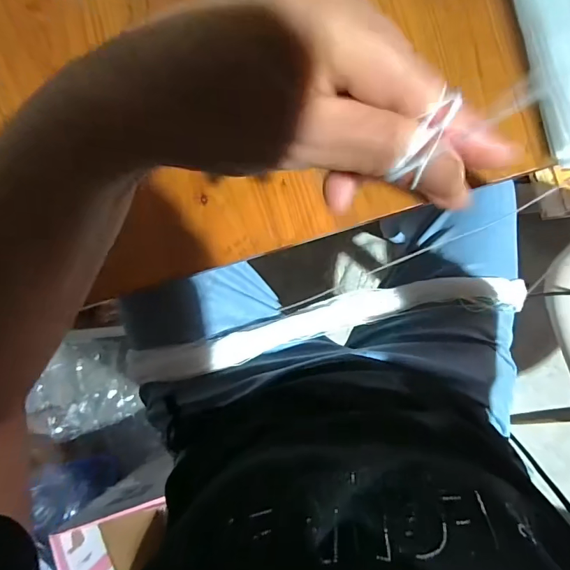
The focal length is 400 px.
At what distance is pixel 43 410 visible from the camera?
1164 millimetres

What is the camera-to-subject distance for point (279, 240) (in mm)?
337

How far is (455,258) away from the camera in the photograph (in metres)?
0.496

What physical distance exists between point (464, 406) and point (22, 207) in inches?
15.73

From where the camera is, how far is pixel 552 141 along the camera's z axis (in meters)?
0.298

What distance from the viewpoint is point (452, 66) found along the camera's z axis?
323mm

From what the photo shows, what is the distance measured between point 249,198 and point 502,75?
0.756 ft

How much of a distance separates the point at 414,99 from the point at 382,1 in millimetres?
282

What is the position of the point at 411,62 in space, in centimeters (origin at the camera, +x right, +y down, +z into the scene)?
(3.7, -6.5, 11.3)

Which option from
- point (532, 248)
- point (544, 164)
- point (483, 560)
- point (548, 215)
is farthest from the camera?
point (532, 248)

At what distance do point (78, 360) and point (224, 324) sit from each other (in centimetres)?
86.6

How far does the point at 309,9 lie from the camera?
4.18 inches

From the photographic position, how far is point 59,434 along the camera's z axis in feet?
3.685

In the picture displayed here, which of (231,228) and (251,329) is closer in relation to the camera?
(231,228)

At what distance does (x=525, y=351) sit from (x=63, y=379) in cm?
123.2

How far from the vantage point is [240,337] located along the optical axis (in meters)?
0.445

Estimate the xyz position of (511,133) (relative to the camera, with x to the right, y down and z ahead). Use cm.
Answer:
(18.9, -12.6, 31.8)

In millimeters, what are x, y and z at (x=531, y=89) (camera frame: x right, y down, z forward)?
(196, -156, 301)

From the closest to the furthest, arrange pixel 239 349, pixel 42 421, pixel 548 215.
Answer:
pixel 239 349
pixel 548 215
pixel 42 421

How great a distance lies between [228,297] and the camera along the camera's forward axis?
45.2 cm

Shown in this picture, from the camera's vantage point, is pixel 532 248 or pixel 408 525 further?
pixel 532 248

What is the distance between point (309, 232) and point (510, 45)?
22.4 centimetres

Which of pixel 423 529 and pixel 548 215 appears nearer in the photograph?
pixel 423 529
